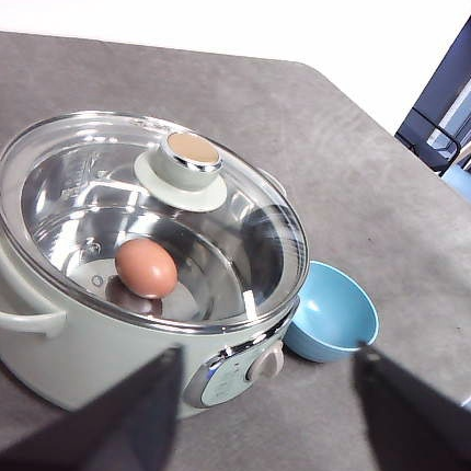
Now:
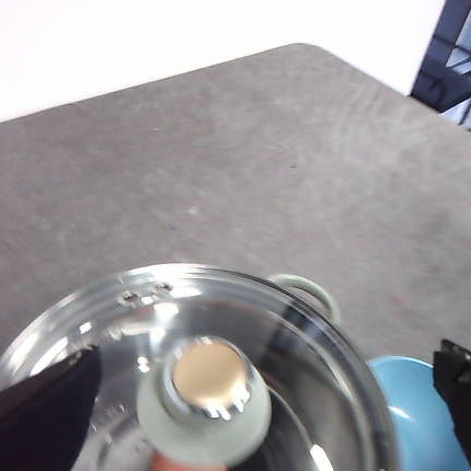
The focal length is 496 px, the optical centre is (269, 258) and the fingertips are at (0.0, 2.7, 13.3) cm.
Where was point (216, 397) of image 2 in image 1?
[193, 160]
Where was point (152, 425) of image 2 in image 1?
[144, 177]
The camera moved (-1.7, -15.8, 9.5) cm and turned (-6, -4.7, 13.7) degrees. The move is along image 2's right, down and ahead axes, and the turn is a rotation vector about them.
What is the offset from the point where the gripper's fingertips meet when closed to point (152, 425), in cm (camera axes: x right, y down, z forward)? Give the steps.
Match in image 1: (144, 177)
Lens distortion: small
Corrected for the turn = (144, 177) rotated by (6, 4.7, -13.7) degrees = (162, 153)
Disparity in y = 153 - 425 = -272 px
Pixels from centre = 153 - 258 = -105 px
Depth = (focal length · move down - pixels from centre · move ahead) / disparity = (496 · (-15.8) - (-105) · 9.5) / (-272) = (-7836.8 - (-997.5)) / (-272) = -6839.3 / (-272) = 25.1 cm
Right of the camera = (x - centre x) · depth / focal length = (152 - 269) · 25.1 / 496 = -5.9 cm
Down from the camera = (y - centre y) · depth / focal length = (425 - 258) · 25.1 / 496 = 8.5 cm
Offset = (right, down, depth) - fingertips = (-5.9, 8.5, 25.1) - (0.0, 2.7, 13.3) = (-5.9, 5.8, 11.8) cm
Would the fingertips close on that exact spot? no
